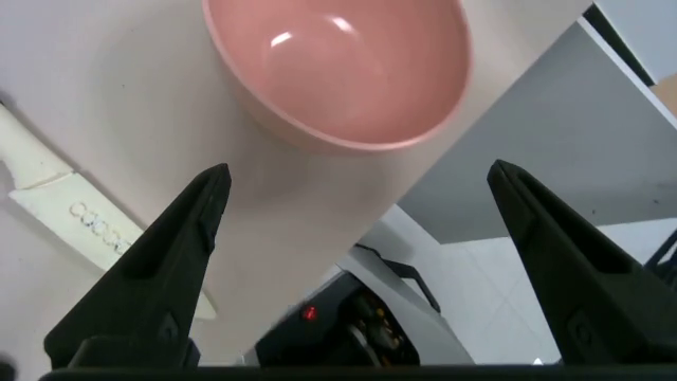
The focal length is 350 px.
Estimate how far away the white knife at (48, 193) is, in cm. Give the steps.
Real size ≈ 3.0 cm
Endpoints: (31, 214), (71, 168)
Apparent size = √((71 - 31)² + (214 - 168)²) = 61 px
Depth = focal length · real size / apparent size = 350 · 3.0 / 61 = 17.2 cm
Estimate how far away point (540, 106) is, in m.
0.522
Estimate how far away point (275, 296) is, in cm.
20.6
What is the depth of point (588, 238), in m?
0.092
